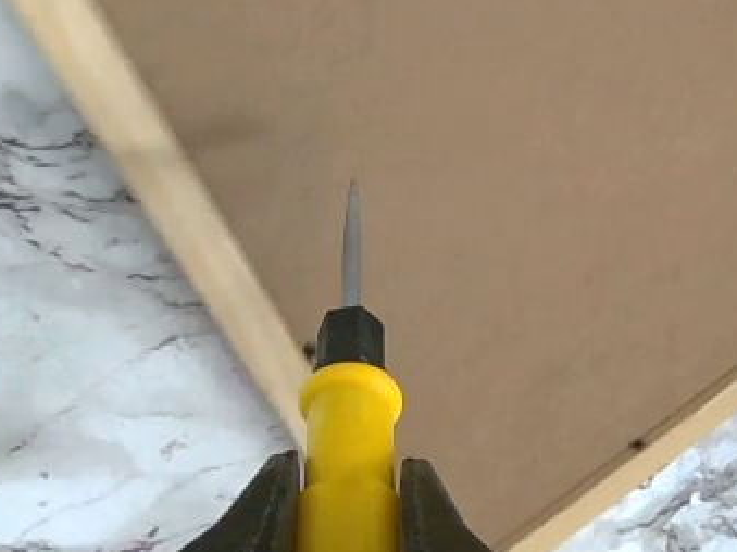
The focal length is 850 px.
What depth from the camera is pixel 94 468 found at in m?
0.256

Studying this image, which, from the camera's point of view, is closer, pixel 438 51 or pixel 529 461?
pixel 438 51

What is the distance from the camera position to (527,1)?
25.2 cm

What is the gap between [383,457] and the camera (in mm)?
140

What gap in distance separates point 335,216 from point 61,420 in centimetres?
10.0

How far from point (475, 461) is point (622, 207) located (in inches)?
4.05

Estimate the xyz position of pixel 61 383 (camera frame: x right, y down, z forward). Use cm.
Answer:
(-8.9, 3.1, 24.6)

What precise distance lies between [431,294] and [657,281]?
9.3 cm

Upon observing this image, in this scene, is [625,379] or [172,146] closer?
[172,146]

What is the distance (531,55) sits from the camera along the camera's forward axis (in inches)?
10.15

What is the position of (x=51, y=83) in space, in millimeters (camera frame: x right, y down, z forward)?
(-82, -49, 229)

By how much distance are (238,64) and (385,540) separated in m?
0.144

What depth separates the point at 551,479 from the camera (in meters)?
0.321

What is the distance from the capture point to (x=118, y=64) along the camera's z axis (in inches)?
8.46

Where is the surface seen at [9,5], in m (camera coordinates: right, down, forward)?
(-0.089, -0.067, 0.222)

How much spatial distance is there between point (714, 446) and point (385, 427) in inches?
11.01

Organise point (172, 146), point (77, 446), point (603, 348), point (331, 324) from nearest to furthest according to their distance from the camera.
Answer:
point (331, 324) → point (172, 146) → point (77, 446) → point (603, 348)

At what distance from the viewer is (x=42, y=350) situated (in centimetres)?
24.2

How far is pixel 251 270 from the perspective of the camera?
24.6 cm

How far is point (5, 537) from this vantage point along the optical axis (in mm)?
248

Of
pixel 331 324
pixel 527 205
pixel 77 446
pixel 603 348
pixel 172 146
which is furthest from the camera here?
pixel 603 348

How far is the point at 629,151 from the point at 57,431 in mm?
200

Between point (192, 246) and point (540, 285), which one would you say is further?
point (540, 285)
